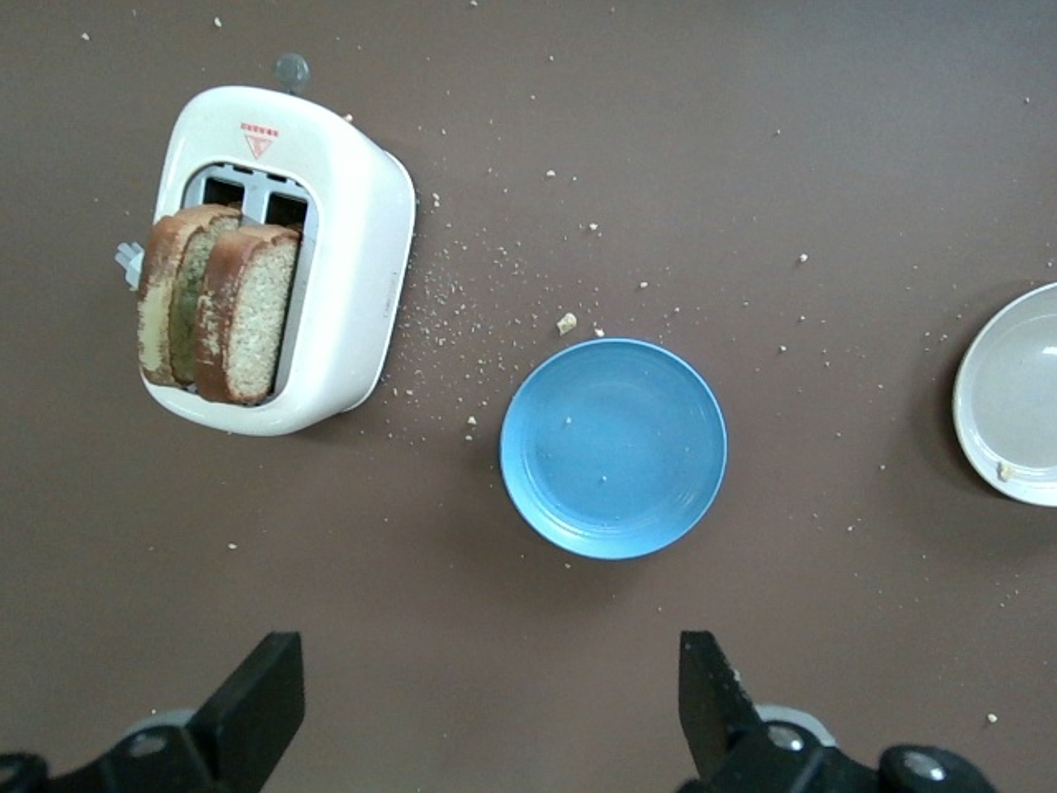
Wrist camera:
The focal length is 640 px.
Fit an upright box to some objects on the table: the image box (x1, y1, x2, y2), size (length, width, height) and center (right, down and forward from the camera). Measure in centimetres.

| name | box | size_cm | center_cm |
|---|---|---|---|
| blue plate | [500, 339, 727, 558] | [19.3, 19.0, 2.1] | [7.4, 4.7, 57.0] |

